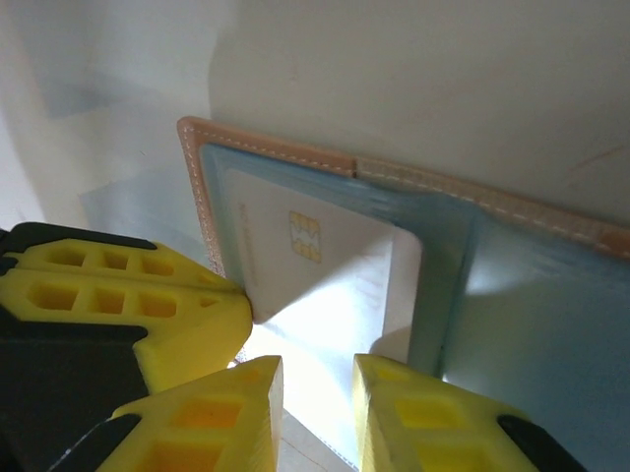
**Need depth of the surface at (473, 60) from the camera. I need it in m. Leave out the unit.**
0.060

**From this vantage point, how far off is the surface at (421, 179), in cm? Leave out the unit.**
7.5

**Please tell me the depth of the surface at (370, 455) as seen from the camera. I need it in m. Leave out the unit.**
0.069

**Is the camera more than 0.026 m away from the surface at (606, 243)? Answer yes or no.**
Yes.

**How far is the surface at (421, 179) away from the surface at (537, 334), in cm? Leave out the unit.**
3.6

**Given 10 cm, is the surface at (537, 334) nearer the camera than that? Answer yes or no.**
Yes.

